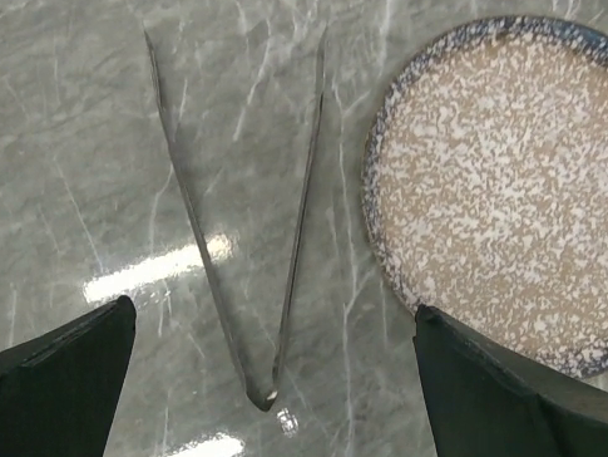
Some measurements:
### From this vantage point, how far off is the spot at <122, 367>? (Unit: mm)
139 mm

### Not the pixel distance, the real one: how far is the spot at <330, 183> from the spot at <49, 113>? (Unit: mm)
207 mm

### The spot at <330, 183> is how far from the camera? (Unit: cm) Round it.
37 cm

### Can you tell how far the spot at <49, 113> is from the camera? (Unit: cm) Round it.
35 cm

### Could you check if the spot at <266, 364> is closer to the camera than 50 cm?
yep

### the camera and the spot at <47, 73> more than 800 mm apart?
nope

